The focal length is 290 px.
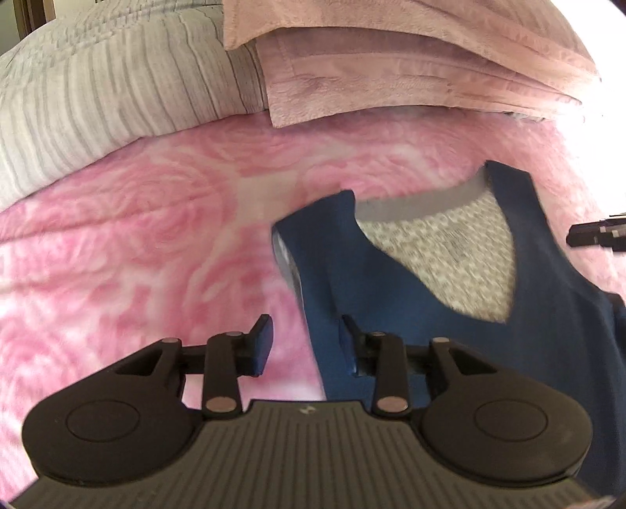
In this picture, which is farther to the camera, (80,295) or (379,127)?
(379,127)

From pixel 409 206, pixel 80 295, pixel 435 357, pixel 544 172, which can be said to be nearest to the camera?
pixel 435 357

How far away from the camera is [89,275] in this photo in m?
0.174

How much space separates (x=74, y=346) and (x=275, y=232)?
16.6 centimetres

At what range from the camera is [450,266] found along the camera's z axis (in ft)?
0.668

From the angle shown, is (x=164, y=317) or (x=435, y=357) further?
(x=164, y=317)

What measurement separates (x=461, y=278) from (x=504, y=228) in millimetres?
90

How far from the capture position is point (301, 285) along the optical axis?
0.184 m

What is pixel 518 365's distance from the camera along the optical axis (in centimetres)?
16.9

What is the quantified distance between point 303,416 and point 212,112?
0.997 feet

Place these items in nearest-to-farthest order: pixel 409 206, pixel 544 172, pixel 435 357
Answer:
pixel 435 357, pixel 409 206, pixel 544 172

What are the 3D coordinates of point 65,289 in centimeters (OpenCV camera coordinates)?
(-18.3, 2.1, 16.5)

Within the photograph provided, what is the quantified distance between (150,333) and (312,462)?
151mm

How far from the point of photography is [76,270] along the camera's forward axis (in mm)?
174

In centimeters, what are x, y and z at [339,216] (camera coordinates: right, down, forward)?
(2.2, -3.3, 21.3)

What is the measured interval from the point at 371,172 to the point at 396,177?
0.023 metres

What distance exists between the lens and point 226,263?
190 mm

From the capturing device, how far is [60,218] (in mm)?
196

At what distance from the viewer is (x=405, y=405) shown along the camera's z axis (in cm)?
6.3

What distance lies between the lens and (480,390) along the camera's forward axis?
0.062 m

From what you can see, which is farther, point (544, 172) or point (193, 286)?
point (544, 172)

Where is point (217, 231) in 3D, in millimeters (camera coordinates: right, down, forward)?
(-65, -22, 203)

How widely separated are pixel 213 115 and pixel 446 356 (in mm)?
302
